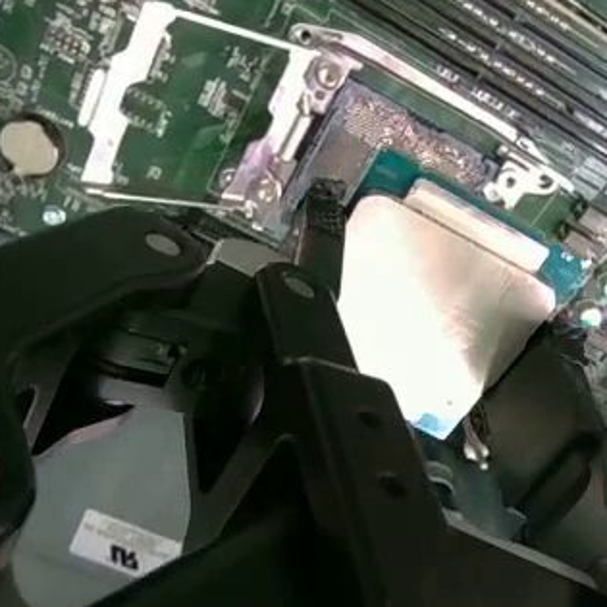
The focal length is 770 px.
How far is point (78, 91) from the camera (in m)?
0.255
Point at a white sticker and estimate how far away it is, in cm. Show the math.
Location: (108, 542)
Edge pixels: (117, 569), (134, 526)
Span in pixels = sqrt((134 - 117)^2 + (569 - 526)^2) = 46 px
Actual span ≈ 1.3 cm
Distance from the camera = focal length * actual span / span in pixels = 770 * 1.3 / 46 = 21.8 cm
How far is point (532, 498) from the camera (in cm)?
13.1
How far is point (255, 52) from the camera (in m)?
0.245
